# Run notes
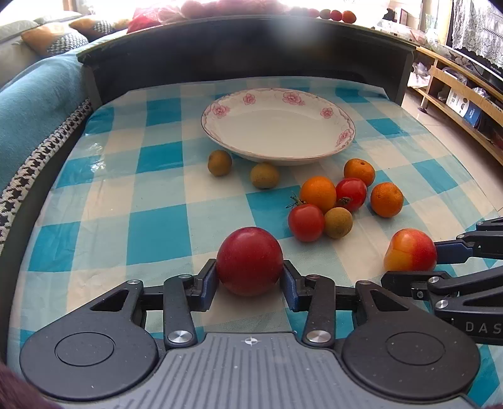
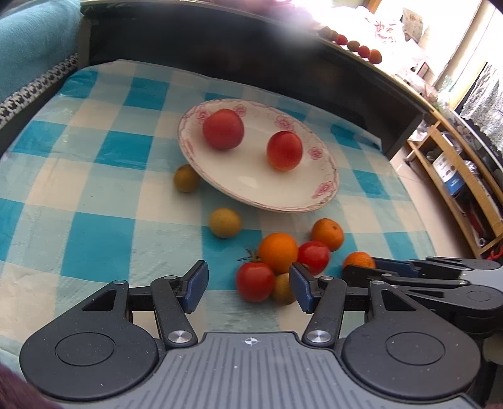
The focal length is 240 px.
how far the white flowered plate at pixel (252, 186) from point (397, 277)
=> 6.3 inches
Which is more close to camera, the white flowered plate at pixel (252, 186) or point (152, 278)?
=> point (152, 278)
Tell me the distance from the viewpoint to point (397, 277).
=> 5.7 inches
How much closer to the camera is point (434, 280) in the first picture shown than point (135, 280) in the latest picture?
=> 1.9 inches
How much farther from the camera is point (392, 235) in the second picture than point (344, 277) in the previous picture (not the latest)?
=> 4.2 inches
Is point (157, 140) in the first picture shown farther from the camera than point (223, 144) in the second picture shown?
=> yes
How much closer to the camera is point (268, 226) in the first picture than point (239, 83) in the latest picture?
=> 4.5 inches
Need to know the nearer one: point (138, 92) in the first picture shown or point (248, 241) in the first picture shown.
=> point (248, 241) in the first picture shown
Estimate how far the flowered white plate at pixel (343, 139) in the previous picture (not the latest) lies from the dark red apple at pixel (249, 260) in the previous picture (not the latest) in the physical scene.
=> 7.8 inches
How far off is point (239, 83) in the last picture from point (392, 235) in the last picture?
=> 12.1 inches
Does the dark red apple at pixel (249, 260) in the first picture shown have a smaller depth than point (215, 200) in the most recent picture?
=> yes
